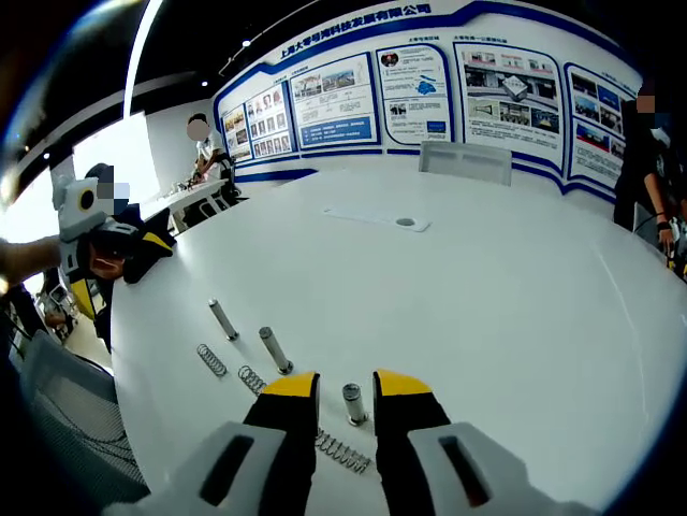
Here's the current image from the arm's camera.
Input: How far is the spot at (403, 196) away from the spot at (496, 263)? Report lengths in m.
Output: 0.38 metres
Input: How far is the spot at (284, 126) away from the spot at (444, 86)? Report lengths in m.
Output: 2.13 metres
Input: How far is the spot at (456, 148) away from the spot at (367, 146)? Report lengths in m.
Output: 1.57 metres
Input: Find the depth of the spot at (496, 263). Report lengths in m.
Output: 0.30 metres
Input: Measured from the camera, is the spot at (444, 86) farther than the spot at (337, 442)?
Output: Yes
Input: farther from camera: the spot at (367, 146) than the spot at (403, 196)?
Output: Yes
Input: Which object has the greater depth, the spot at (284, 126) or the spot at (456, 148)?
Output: The spot at (284, 126)
